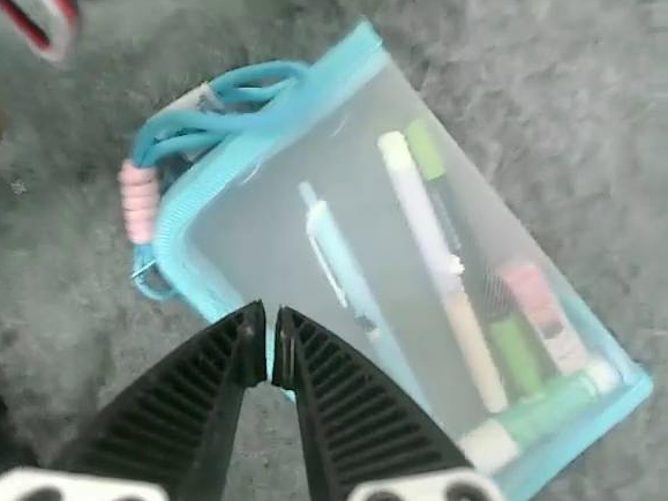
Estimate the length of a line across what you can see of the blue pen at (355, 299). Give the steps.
True size ≈ 1.4 cm
Endpoints: (343, 306), (371, 292)
Apparent size = √((371 - 343)² + (306 - 292)²) = 31 px
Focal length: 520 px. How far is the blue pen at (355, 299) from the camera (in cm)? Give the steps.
Depth = focal length × true size / apparent size = 520 × 1.4 / 31 = 23.5 cm
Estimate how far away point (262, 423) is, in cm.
24.3
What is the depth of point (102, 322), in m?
0.227
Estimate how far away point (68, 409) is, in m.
0.229
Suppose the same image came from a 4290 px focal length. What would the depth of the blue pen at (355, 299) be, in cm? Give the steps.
Depth = focal length × true size / apparent size = 4290 × 1.4 / 31 = 193.7 cm
